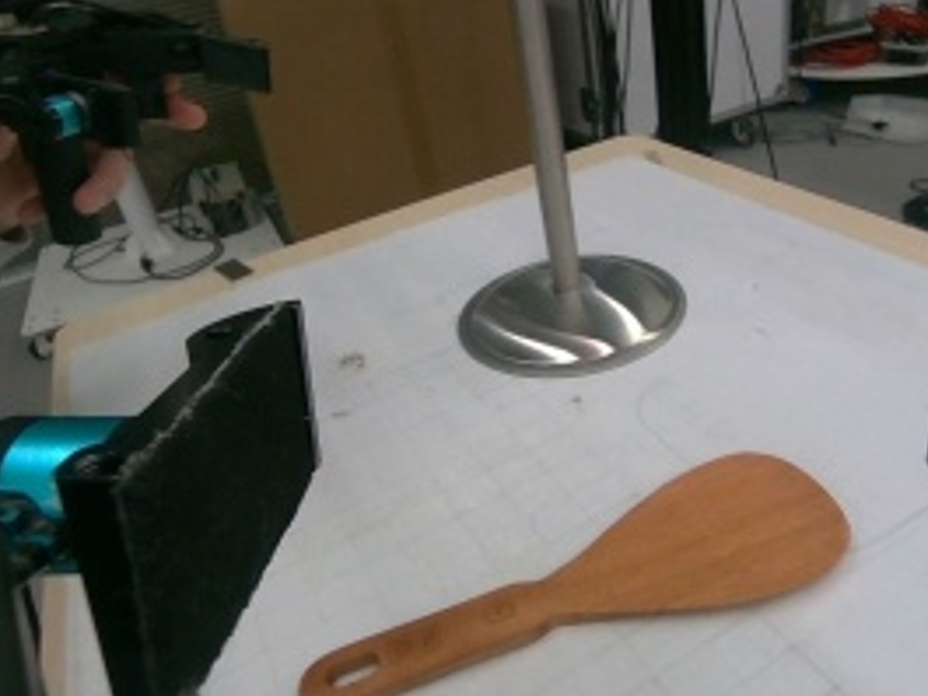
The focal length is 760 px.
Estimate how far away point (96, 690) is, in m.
0.300
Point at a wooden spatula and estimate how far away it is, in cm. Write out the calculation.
Position in the image: (730, 536)
Edges: (307, 673), (832, 498)
Size in the image = √((832 - 307)² + (673 - 498)²) = 553 px
True size ≈ 21.4 cm
Depth = focal length · true size / size in the image = 760 · 21.4 / 553 = 29.4 cm
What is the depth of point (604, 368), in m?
0.430
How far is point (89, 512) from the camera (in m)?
0.062
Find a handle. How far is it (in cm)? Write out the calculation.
Position in the image: (499, 620)
Edges: (412, 624), (433, 680)
Size in the image = √((433 - 412)² + (680 - 624)²) = 60 px
True size ≈ 2.2 cm
Depth = focal length · true size / size in the image = 760 · 2.2 / 60 = 27.9 cm
